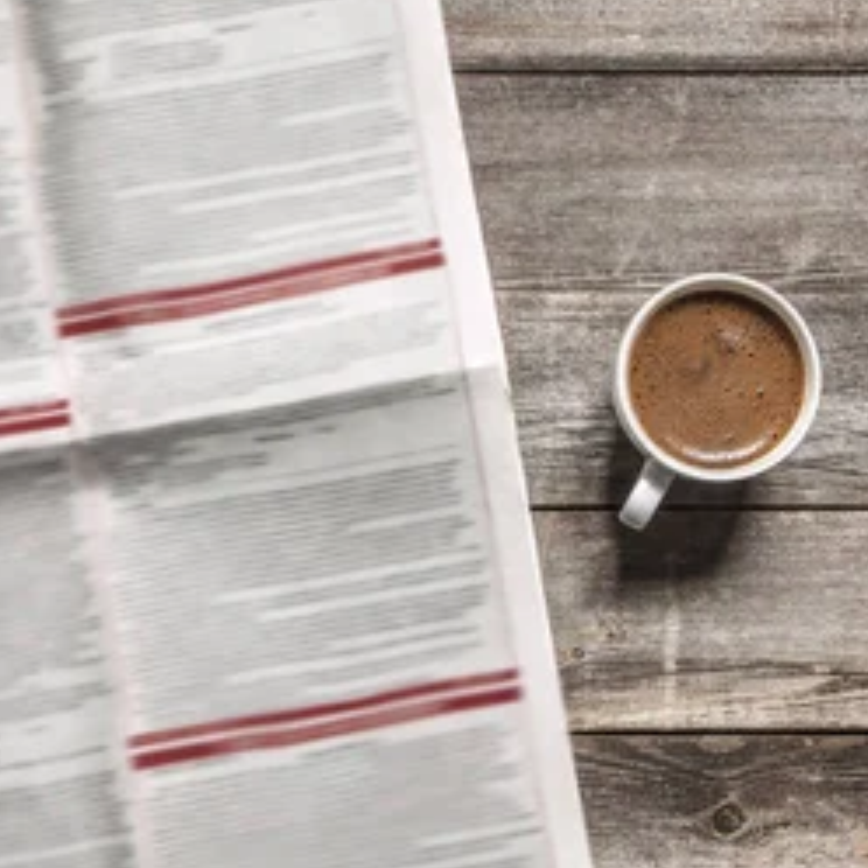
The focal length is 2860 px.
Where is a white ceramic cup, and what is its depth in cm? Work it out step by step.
Pixel: (680, 467)
Edge pixels: (628, 526), (775, 292)
Size in pixels = sqrt((775 - 628)**2 + (526 - 292)**2) = 276 px
Actual size ~ 10.2 cm
Distance = focal length * actual size / size in pixels = 2860 * 10.2 / 276 = 105.7 cm
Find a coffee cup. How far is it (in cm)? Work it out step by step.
Pixel: (712, 386)
Edge pixels: (628, 526), (771, 292)
Size in pixels = sqrt((771 - 628)**2 + (526 - 292)**2) = 274 px
Actual size ~ 10.2 cm
Distance = focal length * actual size / size in pixels = 2860 * 10.2 / 274 = 106.5 cm
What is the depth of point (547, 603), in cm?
109.7
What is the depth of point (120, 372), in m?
1.089
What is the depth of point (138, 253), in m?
1.094
